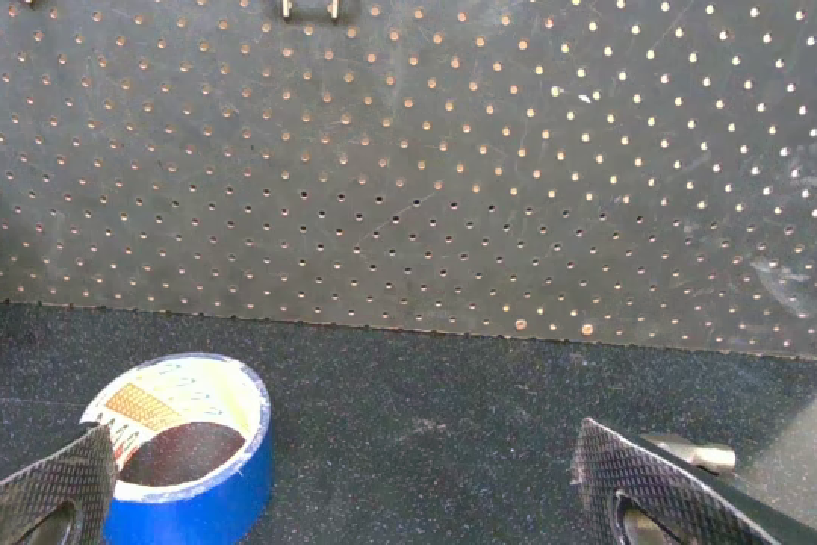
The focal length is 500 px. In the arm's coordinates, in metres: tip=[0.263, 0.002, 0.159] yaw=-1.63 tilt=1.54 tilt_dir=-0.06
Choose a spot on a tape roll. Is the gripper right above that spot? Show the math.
Tape roll: pixel (186, 444)
Spot straight below the gripper: below the image
Offset right in the image ≈ -0.083 m
Offset up in the image ≈ 0.122 m
Image right, in the arm's axes = (cos(yaw), sin(yaw)) = (cos(-1.63), sin(-1.63)) = (-0.059, -0.998)
Image up, in the arm's axes = (-sin(yaw), cos(yaw)) = (0.998, -0.059)
Move = offset right × image right + offset up × image up = -0.083 × (-0.059, -0.998) + 0.122 × (0.998, -0.059) = (0.127, 0.076) m
New position = tip + move = (0.263, 0.002) + (0.127, 0.076) = (0.390, 0.078) m
Length of the move = √(0.127² + 0.076²) = 0.148 m
Lined up (within 0.02 m)? 0.148 ≥ 0.02, so no
